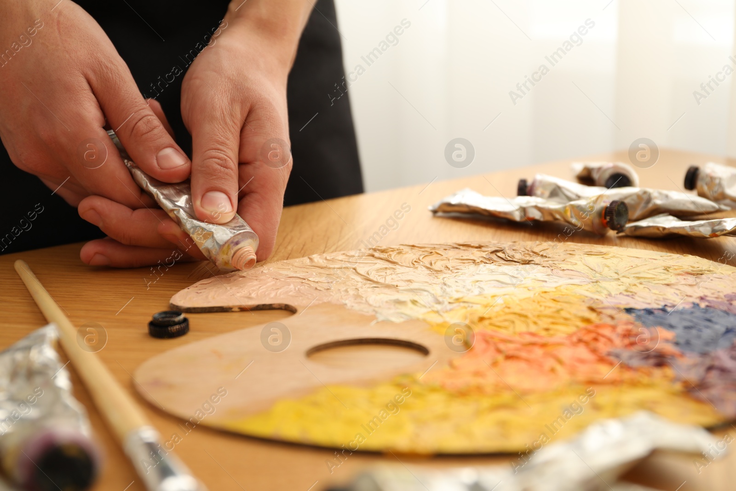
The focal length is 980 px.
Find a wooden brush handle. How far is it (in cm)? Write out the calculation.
Location: (87, 364)
Endpoints: (16, 261), (132, 429)
Size in pixels = √((132 − 16)² + (429 − 261)²) = 204 px
Real size ≈ 9.2 cm
Depth = focal length × real size ÷ size in pixels = 980 × 9.2 ÷ 204 = 44.2 cm
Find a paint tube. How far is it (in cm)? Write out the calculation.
Location: (625, 194)
Endpoints: (518, 184), (727, 209)
Size in pixels = √((727 − 518)² + (209 − 184)²) = 210 px
Real size ≈ 14.7 cm
Depth = focal length × real size ÷ size in pixels = 980 × 14.7 ÷ 210 = 68.6 cm
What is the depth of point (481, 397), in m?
0.444
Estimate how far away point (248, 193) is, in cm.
63.7
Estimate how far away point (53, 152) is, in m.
0.623
